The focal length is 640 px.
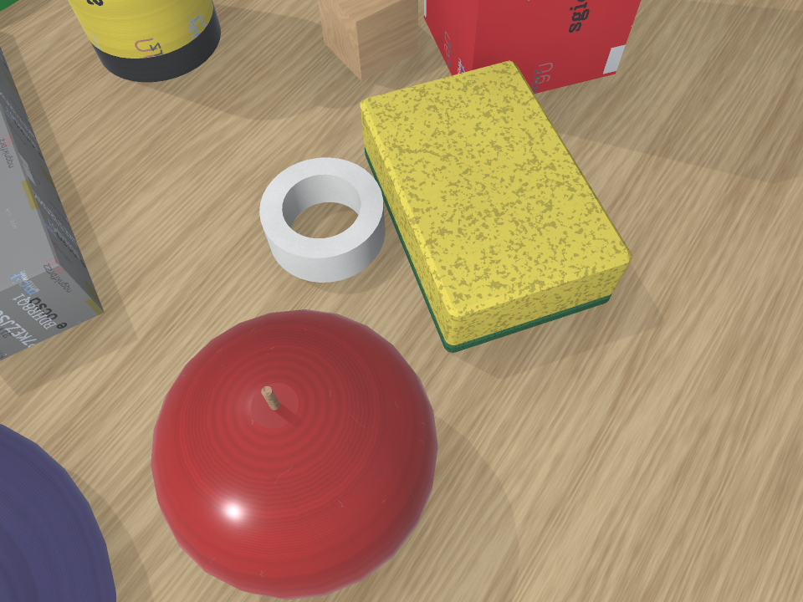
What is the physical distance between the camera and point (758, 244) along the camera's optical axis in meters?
0.271

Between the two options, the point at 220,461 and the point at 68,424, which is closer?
the point at 220,461

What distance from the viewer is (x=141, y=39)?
301 mm

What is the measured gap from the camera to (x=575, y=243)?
0.233 meters

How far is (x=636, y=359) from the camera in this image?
24.8 cm

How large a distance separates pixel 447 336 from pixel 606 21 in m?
0.163

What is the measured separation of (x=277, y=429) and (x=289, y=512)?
20 millimetres

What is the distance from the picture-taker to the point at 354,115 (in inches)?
12.20

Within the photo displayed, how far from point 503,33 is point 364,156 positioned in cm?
8.1

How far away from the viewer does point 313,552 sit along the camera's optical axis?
15.8 cm

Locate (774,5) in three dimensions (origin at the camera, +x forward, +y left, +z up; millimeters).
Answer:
(341, -197, 156)

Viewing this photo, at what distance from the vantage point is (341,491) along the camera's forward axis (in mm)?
158

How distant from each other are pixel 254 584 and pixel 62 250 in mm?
150

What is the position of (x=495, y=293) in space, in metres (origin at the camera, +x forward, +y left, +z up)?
(0.224, -0.033, 0.002)

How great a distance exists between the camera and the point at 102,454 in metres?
0.234

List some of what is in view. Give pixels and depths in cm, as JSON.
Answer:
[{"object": "sponge", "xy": [489, 206], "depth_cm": 24.2}]

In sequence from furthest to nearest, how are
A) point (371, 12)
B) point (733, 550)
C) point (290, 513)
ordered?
point (371, 12) → point (733, 550) → point (290, 513)
